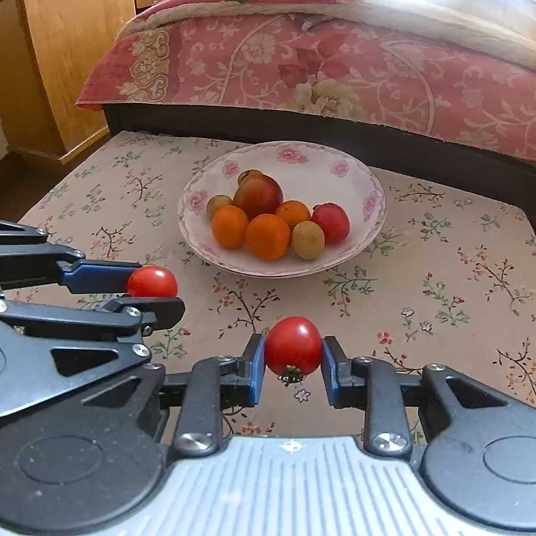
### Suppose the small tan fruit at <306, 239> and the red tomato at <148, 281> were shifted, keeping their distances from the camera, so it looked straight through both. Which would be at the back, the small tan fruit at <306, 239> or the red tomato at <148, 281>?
the small tan fruit

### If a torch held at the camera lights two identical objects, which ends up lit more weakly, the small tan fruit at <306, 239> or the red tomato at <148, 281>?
the small tan fruit

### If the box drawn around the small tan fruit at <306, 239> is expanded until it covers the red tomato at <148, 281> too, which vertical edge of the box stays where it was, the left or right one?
right

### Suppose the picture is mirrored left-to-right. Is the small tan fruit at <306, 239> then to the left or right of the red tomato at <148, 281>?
left

